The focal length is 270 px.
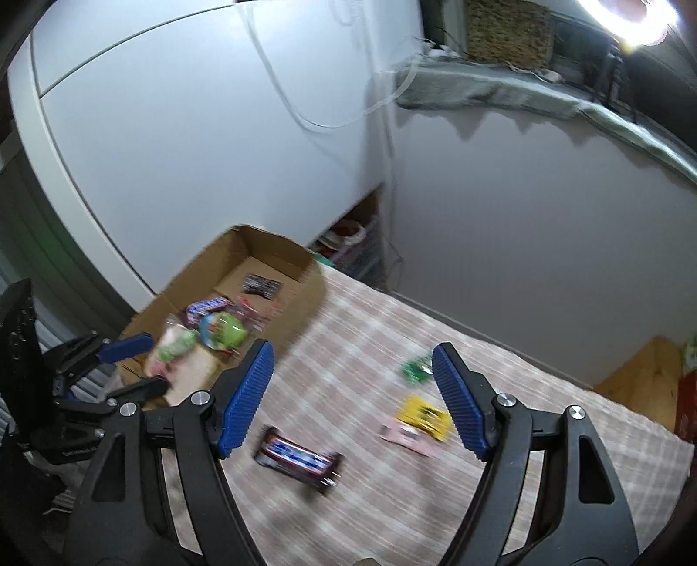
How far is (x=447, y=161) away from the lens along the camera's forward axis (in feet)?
1.824

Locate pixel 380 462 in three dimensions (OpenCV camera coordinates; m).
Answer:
(0.026, 0.159, 0.188)

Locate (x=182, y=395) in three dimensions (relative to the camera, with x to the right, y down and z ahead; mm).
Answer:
(-166, 118, 209)

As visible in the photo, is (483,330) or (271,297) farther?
(483,330)

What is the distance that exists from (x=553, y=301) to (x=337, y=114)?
0.709 m

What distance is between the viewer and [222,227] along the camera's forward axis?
0.399 meters

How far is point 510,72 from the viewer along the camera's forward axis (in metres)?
0.411

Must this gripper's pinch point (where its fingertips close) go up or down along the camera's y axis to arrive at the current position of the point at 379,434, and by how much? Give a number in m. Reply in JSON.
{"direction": "down", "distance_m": 0.102}

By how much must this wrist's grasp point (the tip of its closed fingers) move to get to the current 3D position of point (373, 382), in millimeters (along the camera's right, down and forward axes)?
(21, 64, 111)

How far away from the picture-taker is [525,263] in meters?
0.581

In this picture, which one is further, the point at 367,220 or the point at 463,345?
the point at 367,220

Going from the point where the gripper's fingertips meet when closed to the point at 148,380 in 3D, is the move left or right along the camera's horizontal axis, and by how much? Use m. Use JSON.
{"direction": "left", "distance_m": 0.137}

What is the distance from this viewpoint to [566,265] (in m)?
0.491

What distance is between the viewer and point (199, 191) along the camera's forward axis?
0.338 metres

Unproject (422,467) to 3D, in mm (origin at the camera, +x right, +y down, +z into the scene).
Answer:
(61, 162, 179)

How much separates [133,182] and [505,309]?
92.1 cm

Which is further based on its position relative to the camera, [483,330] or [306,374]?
[483,330]

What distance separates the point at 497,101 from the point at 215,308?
1.919 ft

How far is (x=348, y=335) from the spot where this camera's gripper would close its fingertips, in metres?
0.151

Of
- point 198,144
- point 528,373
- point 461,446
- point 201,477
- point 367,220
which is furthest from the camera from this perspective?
point 367,220

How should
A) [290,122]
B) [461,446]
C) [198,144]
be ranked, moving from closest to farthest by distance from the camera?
[461,446] → [198,144] → [290,122]

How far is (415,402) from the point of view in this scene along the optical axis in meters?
0.217

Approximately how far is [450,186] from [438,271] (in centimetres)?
30.6

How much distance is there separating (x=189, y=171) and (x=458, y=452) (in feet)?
1.503

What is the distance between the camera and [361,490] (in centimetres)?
17.3

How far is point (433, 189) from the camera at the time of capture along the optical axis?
25.10 inches

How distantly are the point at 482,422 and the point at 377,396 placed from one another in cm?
18.1
